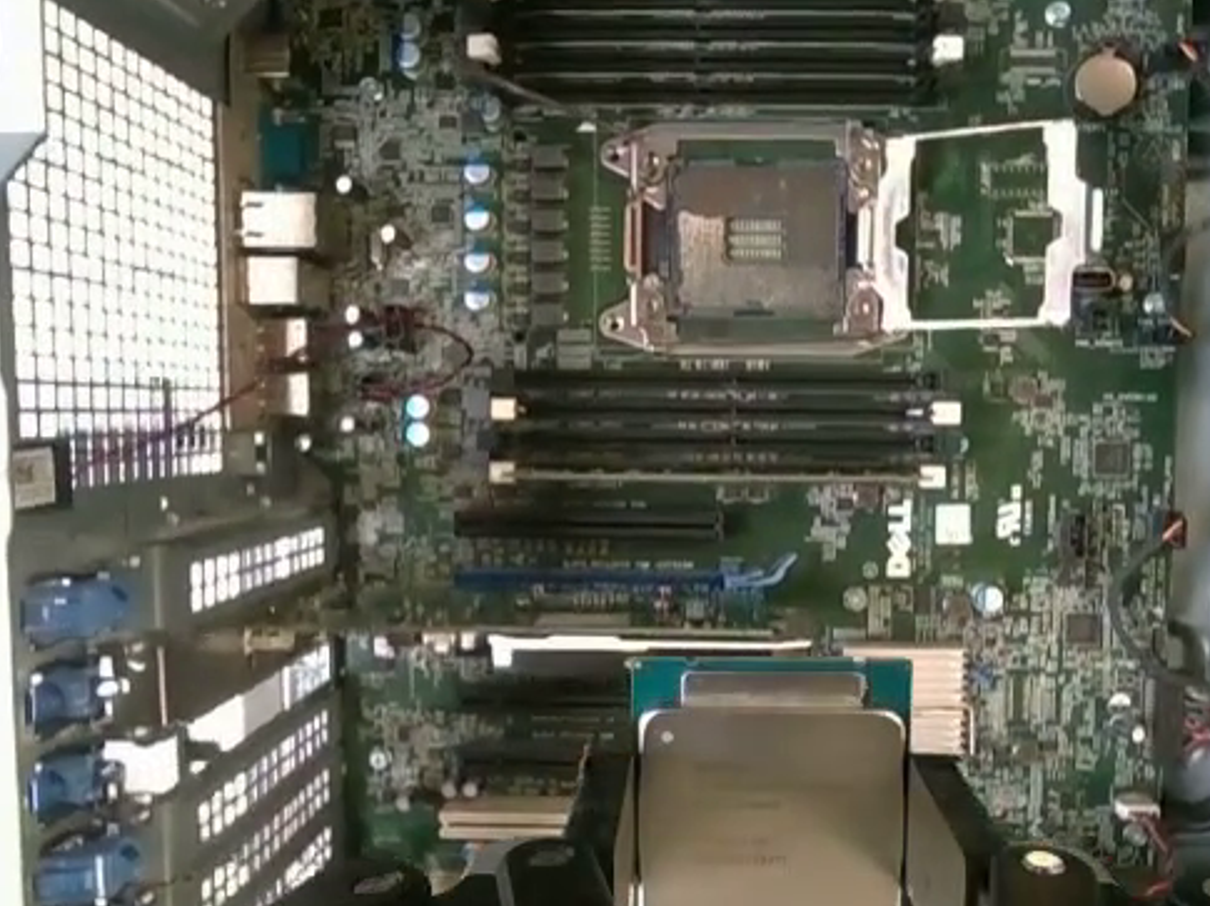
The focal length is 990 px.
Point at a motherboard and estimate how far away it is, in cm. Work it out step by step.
Position in the image: (757, 333)
Endpoints: (318, 411), (1171, 411)
Apparent size = 1171 - 318 = 853 px
Physical size ~ 28.9 cm
Depth = focal length * physical size / apparent size = 990 * 28.9 / 853 = 33.5 cm
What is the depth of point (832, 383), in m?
0.329
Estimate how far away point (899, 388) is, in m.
0.331
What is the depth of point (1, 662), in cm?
19.0
